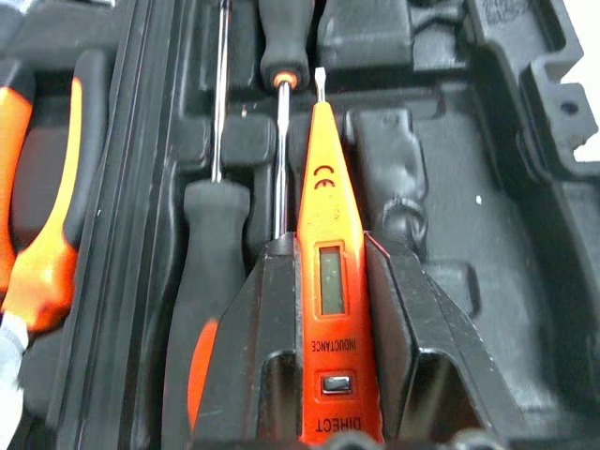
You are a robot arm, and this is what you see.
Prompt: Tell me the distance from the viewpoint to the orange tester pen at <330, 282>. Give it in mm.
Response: 84 mm

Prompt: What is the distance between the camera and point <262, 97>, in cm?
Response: 13.5 cm

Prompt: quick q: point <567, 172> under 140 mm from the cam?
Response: Yes

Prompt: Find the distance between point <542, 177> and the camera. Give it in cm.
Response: 10.9 cm

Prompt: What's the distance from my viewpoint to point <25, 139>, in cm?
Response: 12.8 cm

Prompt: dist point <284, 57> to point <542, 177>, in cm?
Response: 9.1 cm

